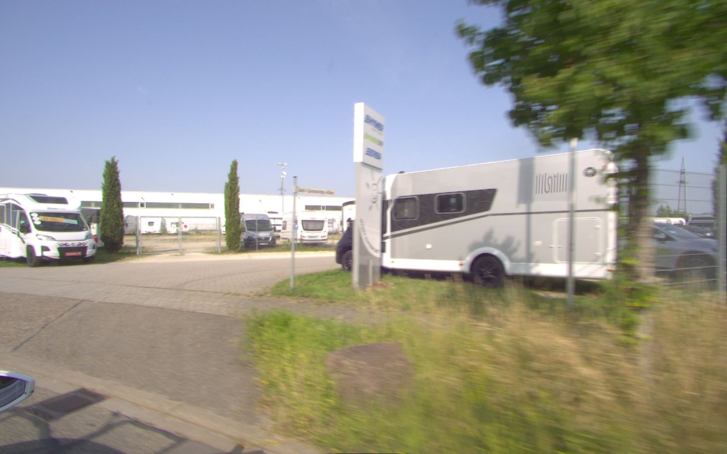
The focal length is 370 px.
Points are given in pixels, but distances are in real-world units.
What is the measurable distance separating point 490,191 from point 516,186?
56 cm

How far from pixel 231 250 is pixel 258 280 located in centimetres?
1488

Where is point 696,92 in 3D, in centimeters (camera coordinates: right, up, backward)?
(156, 64, -174)

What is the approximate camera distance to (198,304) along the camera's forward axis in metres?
7.04

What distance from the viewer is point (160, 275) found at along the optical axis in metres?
11.2

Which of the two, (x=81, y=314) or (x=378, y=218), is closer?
(x=81, y=314)

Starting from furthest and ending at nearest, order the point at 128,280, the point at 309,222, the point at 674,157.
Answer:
the point at 309,222 → the point at 128,280 → the point at 674,157

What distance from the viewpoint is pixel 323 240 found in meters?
26.1

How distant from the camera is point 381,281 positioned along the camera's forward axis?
935cm

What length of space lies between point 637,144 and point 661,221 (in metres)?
0.76

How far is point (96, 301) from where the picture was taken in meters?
7.55

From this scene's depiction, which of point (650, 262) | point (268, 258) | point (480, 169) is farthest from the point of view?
point (268, 258)

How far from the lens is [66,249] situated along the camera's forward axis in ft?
47.3

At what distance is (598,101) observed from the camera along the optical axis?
6.03ft

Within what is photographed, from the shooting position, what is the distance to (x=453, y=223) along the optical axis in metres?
8.82

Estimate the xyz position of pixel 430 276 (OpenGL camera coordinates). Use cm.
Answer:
(192, -118, -1076)

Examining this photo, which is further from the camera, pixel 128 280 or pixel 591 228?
pixel 128 280

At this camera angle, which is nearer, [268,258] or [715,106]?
[715,106]

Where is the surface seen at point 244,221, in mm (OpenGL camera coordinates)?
(-7408, 755, -23025)

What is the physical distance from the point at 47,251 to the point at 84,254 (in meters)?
1.22

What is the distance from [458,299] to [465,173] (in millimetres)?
3224

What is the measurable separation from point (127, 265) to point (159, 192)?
7015cm

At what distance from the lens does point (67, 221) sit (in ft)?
51.4
